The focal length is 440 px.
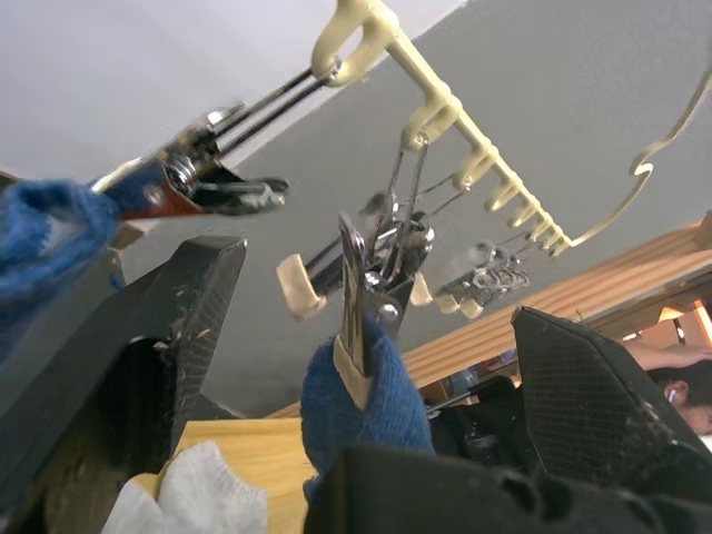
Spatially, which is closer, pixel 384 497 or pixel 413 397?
pixel 384 497

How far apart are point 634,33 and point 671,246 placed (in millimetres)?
424

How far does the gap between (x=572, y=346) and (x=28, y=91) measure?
0.953 metres

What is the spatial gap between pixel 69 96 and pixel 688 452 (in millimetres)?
972

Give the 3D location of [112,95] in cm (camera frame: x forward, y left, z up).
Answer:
(80.8, 45.4, 32.0)

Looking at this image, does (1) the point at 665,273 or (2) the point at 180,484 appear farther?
(1) the point at 665,273

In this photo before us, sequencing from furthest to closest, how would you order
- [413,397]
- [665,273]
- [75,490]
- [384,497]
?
[665,273]
[413,397]
[75,490]
[384,497]

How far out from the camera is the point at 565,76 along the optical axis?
2.504 feet

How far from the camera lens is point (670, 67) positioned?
2.246ft

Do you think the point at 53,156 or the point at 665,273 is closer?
the point at 665,273

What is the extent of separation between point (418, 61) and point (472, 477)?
0.161 m

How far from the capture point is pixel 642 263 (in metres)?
0.459

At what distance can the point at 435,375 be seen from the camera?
1.844 ft

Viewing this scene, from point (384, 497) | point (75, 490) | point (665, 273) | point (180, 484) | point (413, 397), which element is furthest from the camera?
point (665, 273)

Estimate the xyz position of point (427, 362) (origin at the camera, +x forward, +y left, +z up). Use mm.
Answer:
(591, -97, -129)

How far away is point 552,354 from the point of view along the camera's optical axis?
93 mm

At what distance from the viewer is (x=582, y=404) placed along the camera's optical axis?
3.18 inches

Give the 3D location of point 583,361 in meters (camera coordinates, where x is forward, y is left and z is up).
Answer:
(0.084, -0.044, -0.018)

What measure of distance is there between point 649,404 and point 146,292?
0.085m

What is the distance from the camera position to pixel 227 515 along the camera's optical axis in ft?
0.956

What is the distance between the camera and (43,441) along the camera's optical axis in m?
0.066

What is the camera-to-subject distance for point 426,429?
10.9 cm
